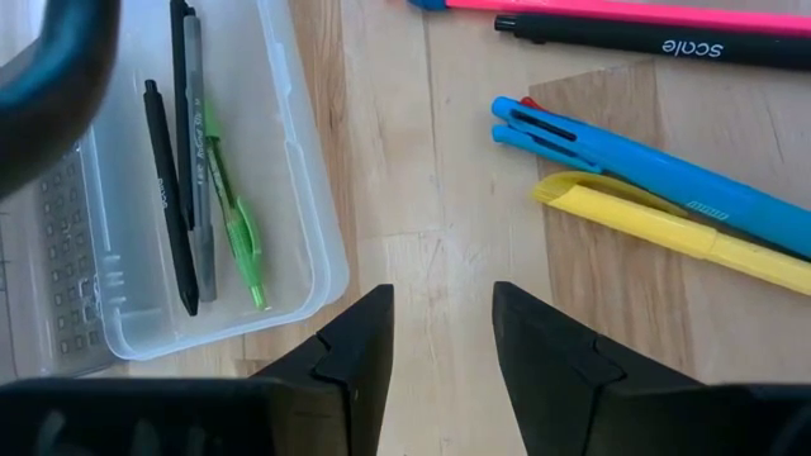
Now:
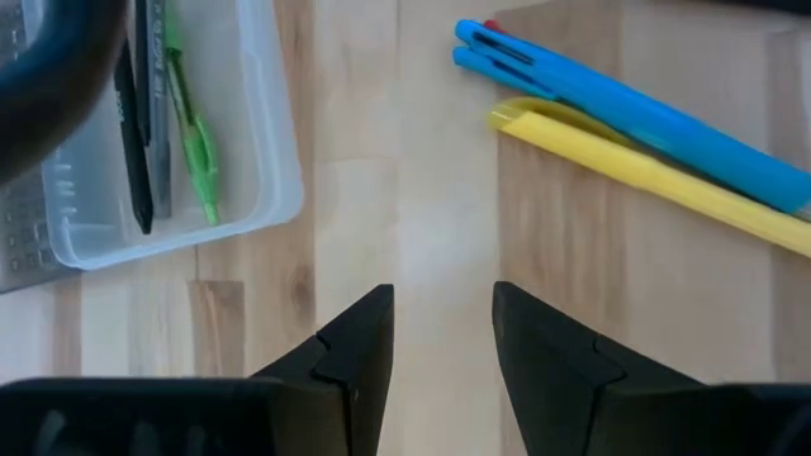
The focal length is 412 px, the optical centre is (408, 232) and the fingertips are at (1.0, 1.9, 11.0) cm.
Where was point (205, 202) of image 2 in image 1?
[251, 284]
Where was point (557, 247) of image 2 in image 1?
[617, 320]
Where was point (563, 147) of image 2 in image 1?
[614, 220]
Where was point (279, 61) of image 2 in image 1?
[318, 147]
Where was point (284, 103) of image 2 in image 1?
[326, 187]
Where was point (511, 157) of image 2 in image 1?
[559, 230]
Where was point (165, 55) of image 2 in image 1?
[205, 143]
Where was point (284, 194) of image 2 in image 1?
[333, 276]
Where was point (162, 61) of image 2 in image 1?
[203, 150]
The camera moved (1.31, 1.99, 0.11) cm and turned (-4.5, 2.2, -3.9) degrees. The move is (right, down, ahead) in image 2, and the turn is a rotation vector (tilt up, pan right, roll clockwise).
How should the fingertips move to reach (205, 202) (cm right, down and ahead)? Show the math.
Match in image 1: (251, 284)
Lens distortion: small
With the camera's turn undone = (251, 284) rotated by (4.5, -2.2, 3.9) degrees = (231, 241)
Parallax in y = 241 - 202 = 39 px
Pixels from centre = 241 - 232 = 9 px
Depth = (focal length · move down - pixels from centre · move ahead) / parallax = (412 · 1.99 - 9 · 0.11) / 39 = (819.88 - 0.99) / 39 = 818.89 / 39 = 21.0 cm
Right of the camera = (x - centre x) · depth / focal length = (205 - 408) · 21.0 / 412 = -10.3 cm
Down from the camera = (y - centre y) · depth / focal length = (202 - 232) · 21.0 / 412 = -1.5 cm
From the fingertips = (right, down, depth) - fingertips = (-10.3, -1.5, 21.0) - (1.0, 1.9, 11.0) = (-11.3, -3.4, 10.0) cm
Between the fingers? no
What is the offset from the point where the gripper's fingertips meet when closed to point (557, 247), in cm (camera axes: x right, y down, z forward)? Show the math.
Match in image 1: (617, 320)
Lens distortion: small
With the camera's turn undone = (617, 320) rotated by (4.5, -2.2, 3.9) degrees = (589, 298)
Parallax in y = 298 - 247 = 51 px
Pixels from centre = 298 - 232 = 66 px
Depth = (focal length · move down - pixels from centre · move ahead) / parallax = (412 · 1.99 - 66 · 0.11) / 51 = (819.88 - 7.26) / 51 = 812.62 / 51 = 15.9 cm
Right of the camera = (x - centre x) · depth / focal length = (557 - 408) · 15.9 / 412 = 5.8 cm
Down from the camera = (y - centre y) · depth / focal length = (247 - 232) · 15.9 / 412 = 0.6 cm
From the fingertips = (right, down, depth) - fingertips = (5.8, 0.6, 15.9) - (1.0, 1.9, 11.0) = (4.8, -1.3, 4.9) cm
Between the fingers? no
